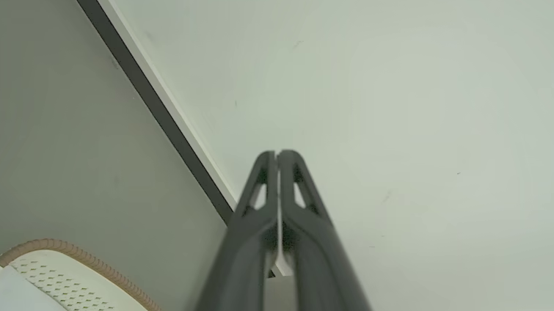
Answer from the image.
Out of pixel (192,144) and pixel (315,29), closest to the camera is pixel (315,29).
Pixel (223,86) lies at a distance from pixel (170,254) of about 38 centimetres.
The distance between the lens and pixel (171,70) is 75 centimetres.
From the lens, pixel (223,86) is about 76 centimetres away.
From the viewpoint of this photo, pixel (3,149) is 49 centimetres away.
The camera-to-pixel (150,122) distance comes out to 81 centimetres.
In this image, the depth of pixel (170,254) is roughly 77 centimetres.
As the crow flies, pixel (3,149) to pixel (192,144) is 40 centimetres.
